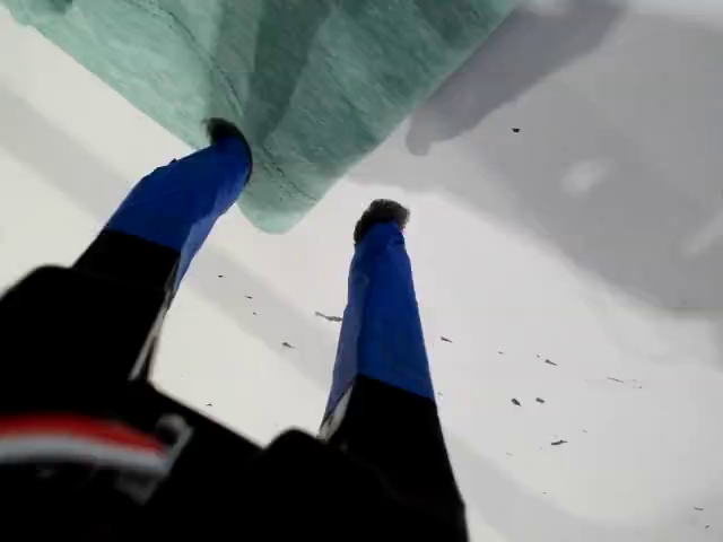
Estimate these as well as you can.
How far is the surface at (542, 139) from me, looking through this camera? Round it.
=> 12 cm from the camera.
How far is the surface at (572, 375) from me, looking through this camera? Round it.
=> 17 cm from the camera.
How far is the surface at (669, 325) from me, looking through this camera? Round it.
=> 14 cm from the camera.
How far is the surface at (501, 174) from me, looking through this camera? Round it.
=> 13 cm from the camera.
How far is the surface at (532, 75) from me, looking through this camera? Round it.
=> 11 cm from the camera.
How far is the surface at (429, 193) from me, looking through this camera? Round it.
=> 14 cm from the camera.
